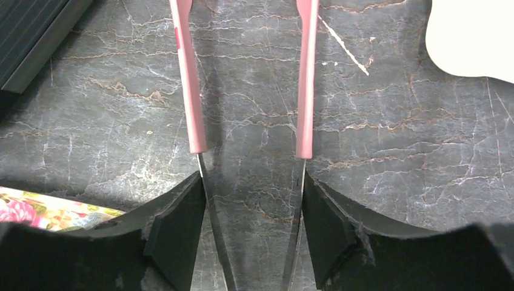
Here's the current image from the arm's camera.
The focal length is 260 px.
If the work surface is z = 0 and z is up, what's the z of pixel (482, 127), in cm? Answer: 0.0
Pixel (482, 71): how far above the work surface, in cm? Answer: 1.8
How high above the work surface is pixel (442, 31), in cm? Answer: 1.6
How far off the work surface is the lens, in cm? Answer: 15.6
